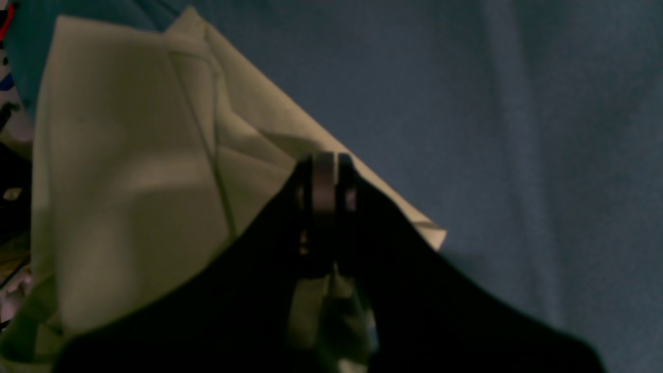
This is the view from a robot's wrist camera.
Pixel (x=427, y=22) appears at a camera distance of 117 mm.
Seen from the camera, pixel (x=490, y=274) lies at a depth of 109 mm.
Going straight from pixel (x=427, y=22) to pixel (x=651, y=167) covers 93 mm.
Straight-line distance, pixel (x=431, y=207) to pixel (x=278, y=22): 121 mm.
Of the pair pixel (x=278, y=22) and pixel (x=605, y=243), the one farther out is pixel (x=278, y=22).
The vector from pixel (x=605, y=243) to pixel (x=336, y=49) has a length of 130 mm.
